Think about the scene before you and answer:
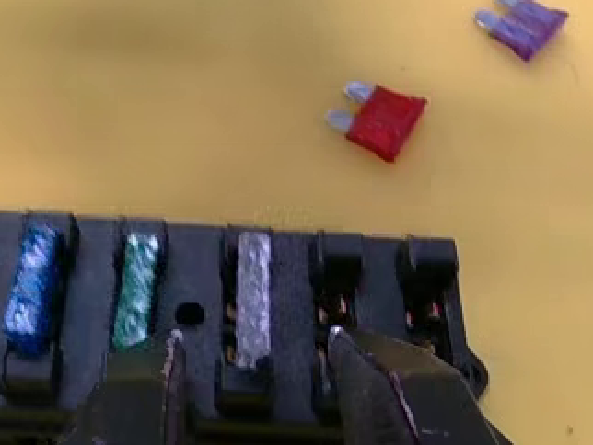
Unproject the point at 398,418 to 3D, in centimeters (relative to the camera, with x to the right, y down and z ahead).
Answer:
(1.0, 1.9, 7.2)

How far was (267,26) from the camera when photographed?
17.4 centimetres

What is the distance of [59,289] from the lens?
114mm

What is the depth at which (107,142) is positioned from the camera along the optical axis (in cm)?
15.0

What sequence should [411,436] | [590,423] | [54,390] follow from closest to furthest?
[411,436] < [54,390] < [590,423]

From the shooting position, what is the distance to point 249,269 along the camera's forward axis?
0.400 ft

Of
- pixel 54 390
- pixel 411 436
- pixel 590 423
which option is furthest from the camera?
pixel 590 423

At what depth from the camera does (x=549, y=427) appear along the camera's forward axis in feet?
0.449

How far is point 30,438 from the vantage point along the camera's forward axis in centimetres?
11.0

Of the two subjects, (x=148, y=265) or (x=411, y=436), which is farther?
(x=148, y=265)

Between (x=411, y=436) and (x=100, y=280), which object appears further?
(x=100, y=280)

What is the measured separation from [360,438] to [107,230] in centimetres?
6.0

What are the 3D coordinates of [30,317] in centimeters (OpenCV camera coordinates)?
(-4.1, 1.4, 10.5)

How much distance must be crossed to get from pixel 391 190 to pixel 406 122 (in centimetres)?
1.7

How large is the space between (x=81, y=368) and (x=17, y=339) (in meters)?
0.011

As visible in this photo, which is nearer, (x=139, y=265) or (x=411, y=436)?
(x=411, y=436)

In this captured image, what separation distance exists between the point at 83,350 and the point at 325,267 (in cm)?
4.3

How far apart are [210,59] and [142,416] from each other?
0.112 meters

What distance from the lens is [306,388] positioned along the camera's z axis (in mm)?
115

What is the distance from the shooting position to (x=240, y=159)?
154mm

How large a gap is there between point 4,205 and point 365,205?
2.90 inches

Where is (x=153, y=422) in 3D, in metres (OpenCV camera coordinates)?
(-0.014, 0.019, 0.068)

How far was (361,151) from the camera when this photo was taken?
161 millimetres
